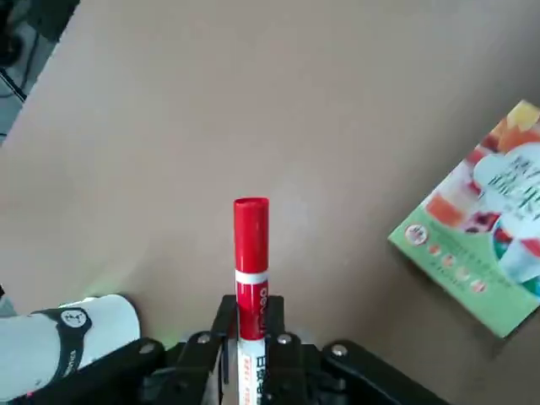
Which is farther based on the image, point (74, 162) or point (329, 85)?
point (74, 162)

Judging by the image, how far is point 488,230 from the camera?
1.314 ft

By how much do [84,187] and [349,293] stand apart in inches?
24.24

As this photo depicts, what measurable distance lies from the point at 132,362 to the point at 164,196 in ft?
1.859

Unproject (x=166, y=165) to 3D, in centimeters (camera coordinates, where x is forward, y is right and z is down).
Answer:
(64.2, -20.6, -8.1)

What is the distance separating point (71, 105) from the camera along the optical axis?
0.793 meters

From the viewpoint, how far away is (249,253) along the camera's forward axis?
0.457 feet

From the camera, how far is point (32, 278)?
0.759 metres

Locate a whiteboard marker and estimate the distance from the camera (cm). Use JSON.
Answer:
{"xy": [251, 253], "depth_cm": 13.9}

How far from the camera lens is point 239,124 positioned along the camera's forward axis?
0.588 meters

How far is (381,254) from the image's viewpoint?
1.507 ft

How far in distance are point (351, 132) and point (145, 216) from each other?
1.377ft

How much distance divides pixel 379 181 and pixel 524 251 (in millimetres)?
192

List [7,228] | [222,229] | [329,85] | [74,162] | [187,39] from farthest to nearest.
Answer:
[7,228] → [74,162] → [187,39] → [222,229] → [329,85]

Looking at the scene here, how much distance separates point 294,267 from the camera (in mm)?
508

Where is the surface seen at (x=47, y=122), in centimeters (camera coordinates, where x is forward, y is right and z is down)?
(82.3, -56.8, -21.5)

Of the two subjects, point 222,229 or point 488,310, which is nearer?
point 488,310

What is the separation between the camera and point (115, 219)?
67.8 centimetres
